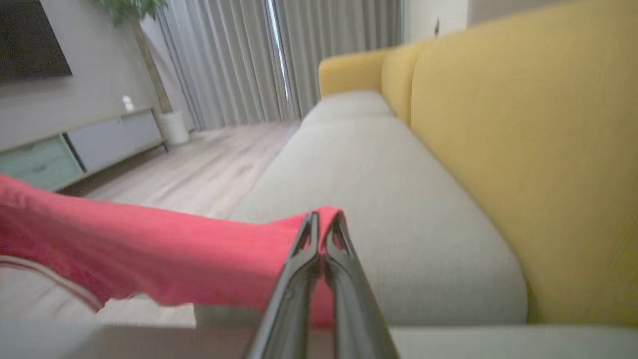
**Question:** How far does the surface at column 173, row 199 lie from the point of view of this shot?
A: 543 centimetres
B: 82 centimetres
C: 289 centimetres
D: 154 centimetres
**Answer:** D: 154 centimetres

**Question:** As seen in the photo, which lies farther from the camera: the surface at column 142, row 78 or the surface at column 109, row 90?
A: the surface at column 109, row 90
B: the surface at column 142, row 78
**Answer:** B: the surface at column 142, row 78

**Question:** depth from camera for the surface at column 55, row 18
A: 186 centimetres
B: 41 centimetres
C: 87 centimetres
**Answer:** A: 186 centimetres

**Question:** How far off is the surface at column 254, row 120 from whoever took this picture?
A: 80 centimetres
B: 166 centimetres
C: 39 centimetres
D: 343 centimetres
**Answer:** D: 343 centimetres

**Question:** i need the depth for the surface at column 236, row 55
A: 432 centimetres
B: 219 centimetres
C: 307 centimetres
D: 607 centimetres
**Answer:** C: 307 centimetres

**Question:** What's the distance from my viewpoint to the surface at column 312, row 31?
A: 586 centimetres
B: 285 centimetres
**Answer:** B: 285 centimetres

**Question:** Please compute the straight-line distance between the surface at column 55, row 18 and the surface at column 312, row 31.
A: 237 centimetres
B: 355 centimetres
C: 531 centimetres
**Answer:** A: 237 centimetres

